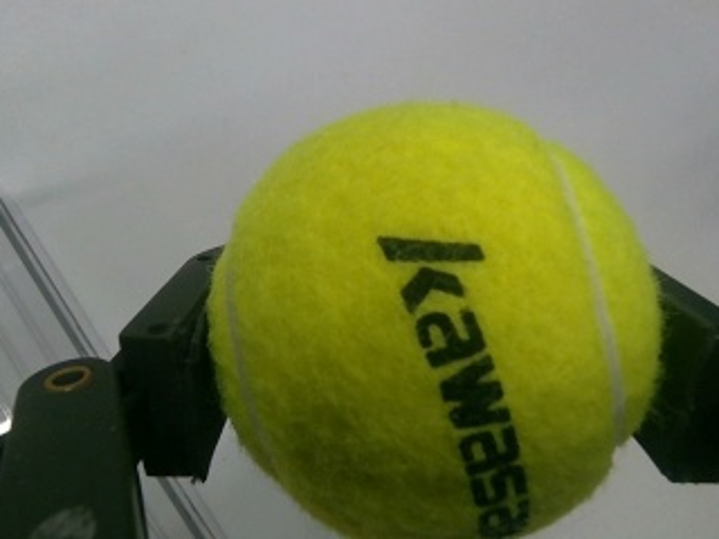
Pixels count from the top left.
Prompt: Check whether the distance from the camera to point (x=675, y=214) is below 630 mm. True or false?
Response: true

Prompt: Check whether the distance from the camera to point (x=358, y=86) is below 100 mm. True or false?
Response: false

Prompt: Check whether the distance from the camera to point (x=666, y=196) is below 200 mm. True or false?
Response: false

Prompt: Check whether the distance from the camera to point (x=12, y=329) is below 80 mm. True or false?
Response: false

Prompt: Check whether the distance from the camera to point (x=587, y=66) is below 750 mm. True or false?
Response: true

